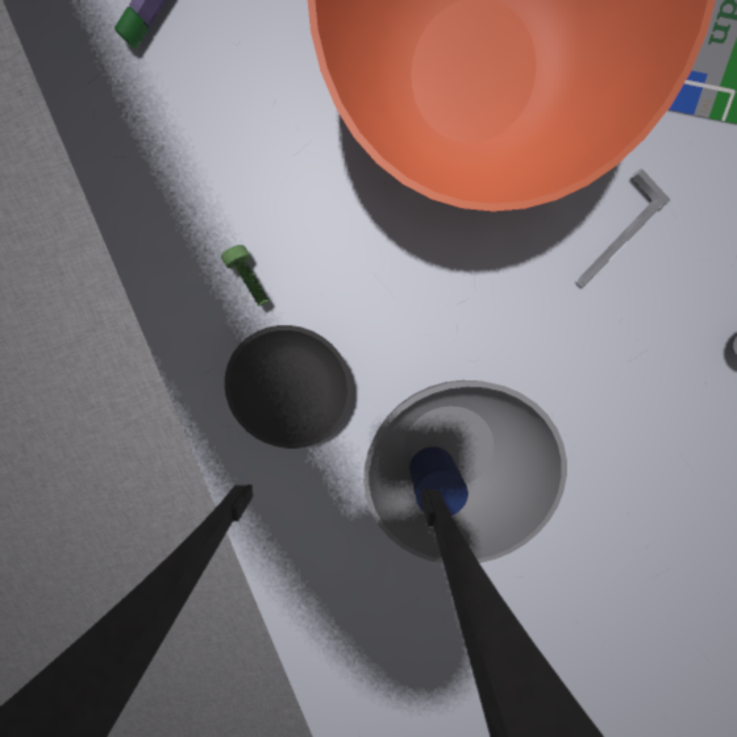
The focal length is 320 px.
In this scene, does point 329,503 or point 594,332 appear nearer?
point 594,332

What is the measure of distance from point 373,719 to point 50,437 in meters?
1.489

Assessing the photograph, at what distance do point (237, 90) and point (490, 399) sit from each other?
0.222 m

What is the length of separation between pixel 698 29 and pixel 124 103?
0.267m

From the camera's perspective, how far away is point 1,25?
3.011 feet

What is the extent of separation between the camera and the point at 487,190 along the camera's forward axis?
0.160 metres

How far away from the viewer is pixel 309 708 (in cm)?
26.6

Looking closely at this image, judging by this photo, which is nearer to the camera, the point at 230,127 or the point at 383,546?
the point at 230,127

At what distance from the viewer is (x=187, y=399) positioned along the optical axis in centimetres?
21.1

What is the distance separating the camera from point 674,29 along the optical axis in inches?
5.20

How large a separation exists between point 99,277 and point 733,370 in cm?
144.3

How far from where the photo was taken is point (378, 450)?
0.623 feet

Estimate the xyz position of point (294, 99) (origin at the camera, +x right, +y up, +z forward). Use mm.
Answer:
(-40, 146, 174)

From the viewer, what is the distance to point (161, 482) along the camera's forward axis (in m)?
1.217

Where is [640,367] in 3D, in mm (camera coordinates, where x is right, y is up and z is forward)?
(172, 0, 204)

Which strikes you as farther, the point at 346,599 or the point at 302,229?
the point at 346,599

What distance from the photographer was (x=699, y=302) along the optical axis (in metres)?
0.195
